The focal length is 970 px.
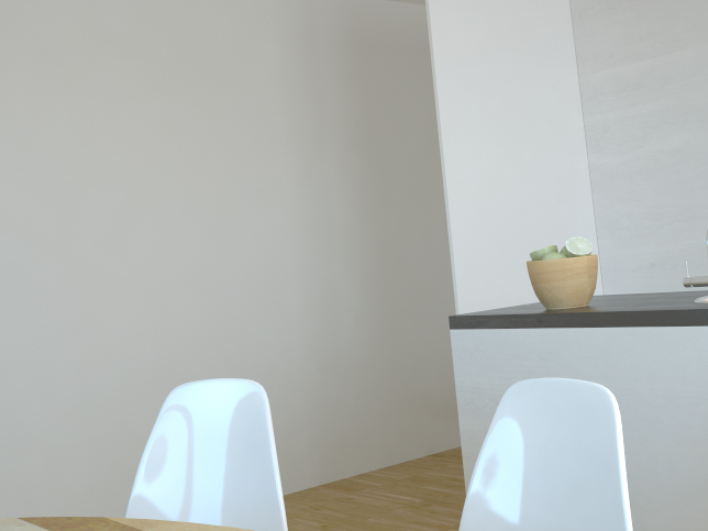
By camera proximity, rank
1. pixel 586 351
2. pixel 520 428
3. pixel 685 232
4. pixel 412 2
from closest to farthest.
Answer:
pixel 520 428 < pixel 586 351 < pixel 685 232 < pixel 412 2

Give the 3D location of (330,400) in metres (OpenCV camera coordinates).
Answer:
(-0.12, 0.72, 5.39)

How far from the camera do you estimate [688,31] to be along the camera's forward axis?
419 cm

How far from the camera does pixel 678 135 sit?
4.29 meters

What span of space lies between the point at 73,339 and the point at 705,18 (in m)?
3.18

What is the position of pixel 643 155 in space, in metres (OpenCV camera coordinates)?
(1.36, -0.51, 4.45)

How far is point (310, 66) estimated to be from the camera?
5.42 meters

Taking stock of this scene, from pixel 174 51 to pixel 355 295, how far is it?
166 centimetres

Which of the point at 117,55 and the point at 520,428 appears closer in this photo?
the point at 520,428

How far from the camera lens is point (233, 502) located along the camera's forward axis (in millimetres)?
2247

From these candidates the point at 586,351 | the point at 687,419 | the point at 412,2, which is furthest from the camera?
the point at 412,2

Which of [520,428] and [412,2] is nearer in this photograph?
[520,428]

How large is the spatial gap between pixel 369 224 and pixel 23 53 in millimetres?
2086

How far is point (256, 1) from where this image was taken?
5.23m

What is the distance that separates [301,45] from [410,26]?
0.84m

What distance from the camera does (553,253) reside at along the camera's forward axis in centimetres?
275

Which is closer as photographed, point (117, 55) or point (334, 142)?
point (117, 55)

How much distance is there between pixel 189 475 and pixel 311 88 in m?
3.43

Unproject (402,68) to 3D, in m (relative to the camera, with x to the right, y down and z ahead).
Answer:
(0.29, -1.19, 5.82)

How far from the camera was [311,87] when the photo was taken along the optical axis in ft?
17.8

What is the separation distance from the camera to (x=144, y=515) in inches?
91.0

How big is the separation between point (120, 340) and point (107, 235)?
490 mm

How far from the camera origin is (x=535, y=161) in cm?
450
